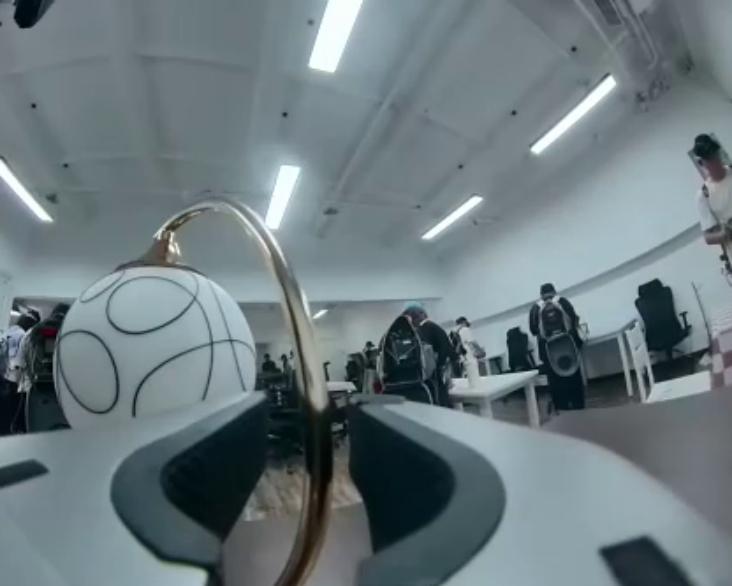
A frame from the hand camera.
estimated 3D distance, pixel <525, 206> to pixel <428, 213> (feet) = 5
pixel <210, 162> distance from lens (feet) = 9
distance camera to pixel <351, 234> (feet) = 16
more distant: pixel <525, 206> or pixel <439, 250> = pixel <439, 250>
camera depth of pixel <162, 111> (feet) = 6
